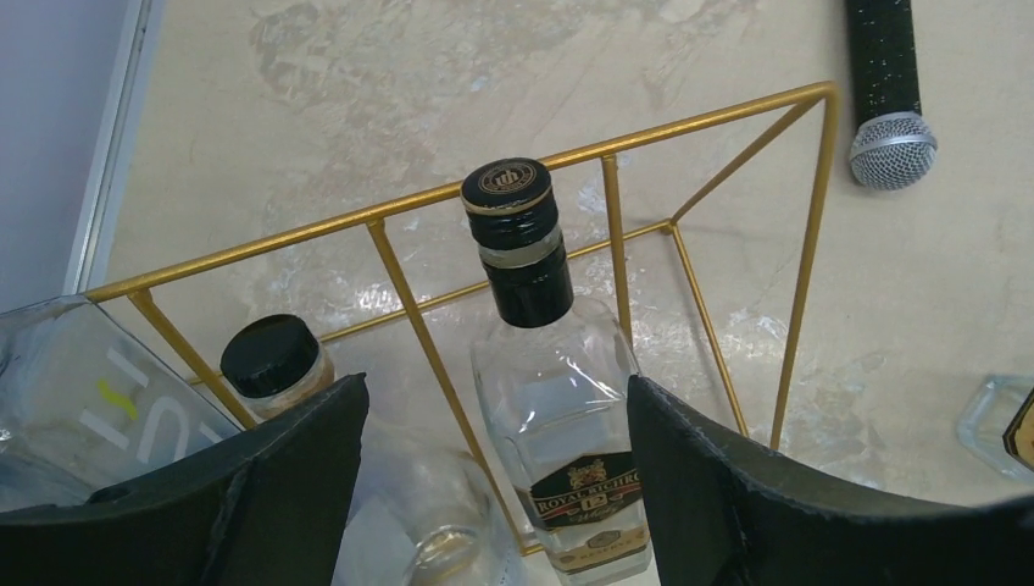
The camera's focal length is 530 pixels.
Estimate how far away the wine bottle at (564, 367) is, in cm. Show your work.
Actual size ≈ 6.4 cm
Edges: (478, 397), (629, 346)
Size in pixels = √((629 - 478)² + (397 - 346)²) = 159 px
Distance = focal length · actual size / size in pixels = 530 · 6.4 / 159 = 21.3 cm
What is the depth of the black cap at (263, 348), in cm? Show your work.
Actual size ≈ 2.4 cm
Edges: (247, 326), (291, 385)
Size in pixels = √((291 - 247)² + (385 - 326)²) = 74 px
Distance = focal length · actual size / size in pixels = 530 · 2.4 / 74 = 17.2 cm
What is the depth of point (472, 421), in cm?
37.2
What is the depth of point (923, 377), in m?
0.381
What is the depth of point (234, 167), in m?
0.386
